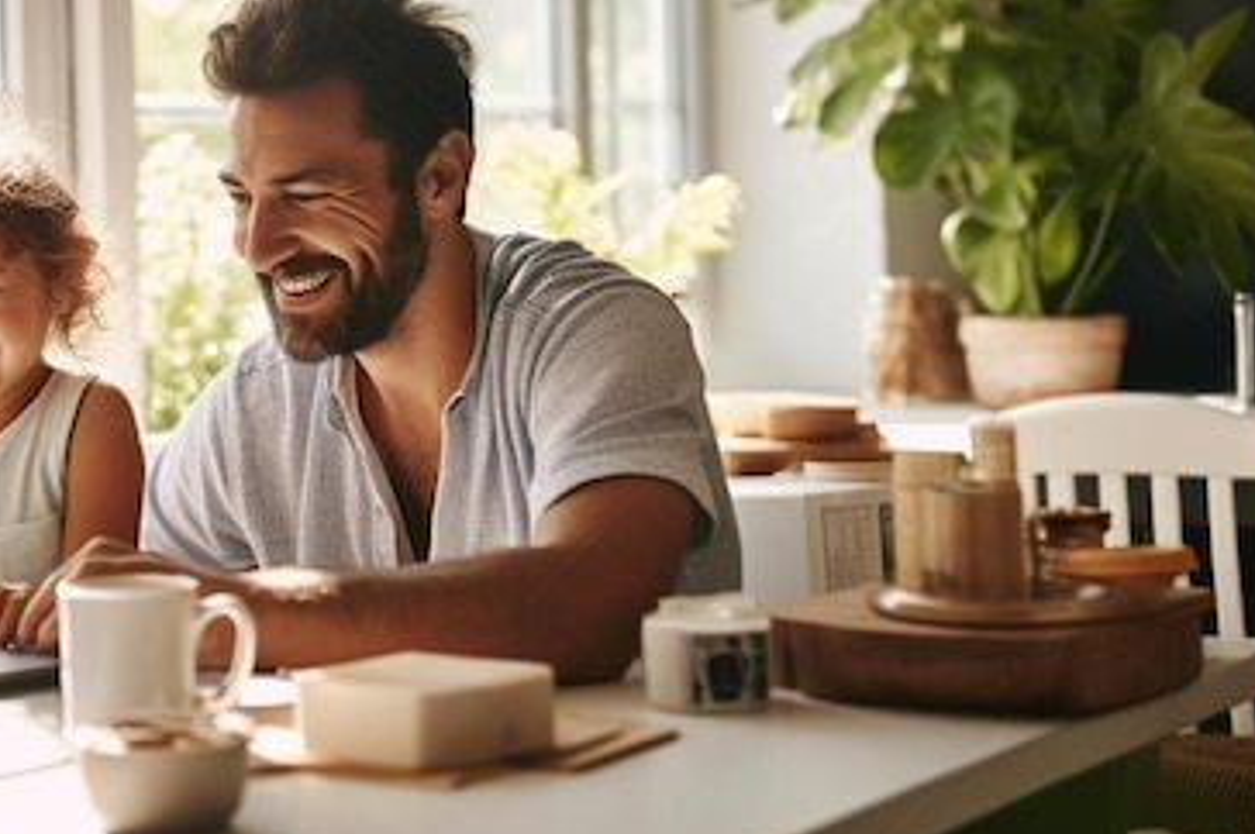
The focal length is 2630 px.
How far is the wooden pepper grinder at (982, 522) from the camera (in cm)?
178.9
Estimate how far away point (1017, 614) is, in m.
1.769
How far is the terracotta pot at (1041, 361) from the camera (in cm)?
440.2
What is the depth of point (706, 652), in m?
1.752
